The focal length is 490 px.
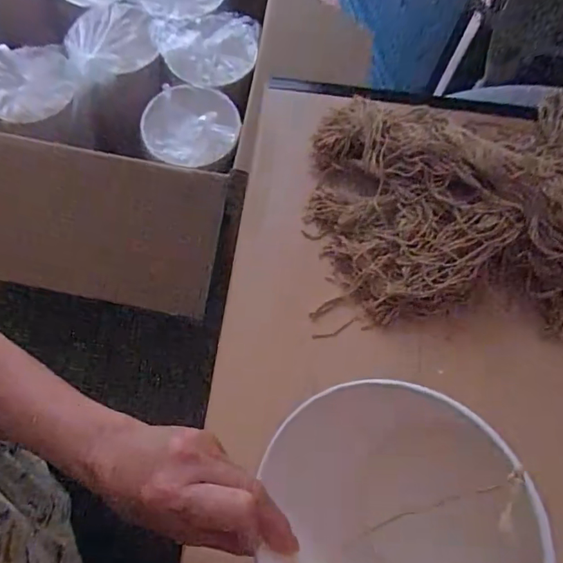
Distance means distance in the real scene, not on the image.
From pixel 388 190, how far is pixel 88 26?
0.709 meters

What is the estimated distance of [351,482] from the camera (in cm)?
40.4

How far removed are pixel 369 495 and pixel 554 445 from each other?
0.227 m

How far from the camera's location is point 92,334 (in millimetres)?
778

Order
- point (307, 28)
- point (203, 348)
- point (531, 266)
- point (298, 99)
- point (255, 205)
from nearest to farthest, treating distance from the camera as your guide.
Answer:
point (531, 266) → point (255, 205) → point (298, 99) → point (203, 348) → point (307, 28)

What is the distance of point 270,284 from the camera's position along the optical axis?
1.646 ft

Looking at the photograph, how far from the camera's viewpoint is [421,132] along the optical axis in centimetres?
53.1

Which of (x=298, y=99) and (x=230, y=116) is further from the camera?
(x=230, y=116)

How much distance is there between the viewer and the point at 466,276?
1.567 ft

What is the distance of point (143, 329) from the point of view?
0.783 meters

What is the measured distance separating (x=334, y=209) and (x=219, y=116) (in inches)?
15.51

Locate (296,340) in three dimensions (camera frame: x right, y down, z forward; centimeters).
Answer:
(1.3, 5.9, 48.1)

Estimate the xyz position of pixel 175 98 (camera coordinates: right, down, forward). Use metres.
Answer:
(-0.177, -0.300, 0.817)

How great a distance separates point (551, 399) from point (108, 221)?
25.96 inches

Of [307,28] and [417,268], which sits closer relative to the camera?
[417,268]

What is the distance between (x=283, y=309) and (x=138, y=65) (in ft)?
1.981

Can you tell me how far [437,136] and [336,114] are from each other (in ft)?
0.369

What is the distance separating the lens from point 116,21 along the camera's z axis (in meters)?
0.901

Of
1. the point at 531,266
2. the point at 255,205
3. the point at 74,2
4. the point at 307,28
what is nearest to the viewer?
the point at 531,266

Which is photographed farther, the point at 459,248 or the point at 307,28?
the point at 307,28

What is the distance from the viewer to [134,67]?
861 mm

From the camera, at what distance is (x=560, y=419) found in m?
0.500

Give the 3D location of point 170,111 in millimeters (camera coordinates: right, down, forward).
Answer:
(-186, -277, 808)
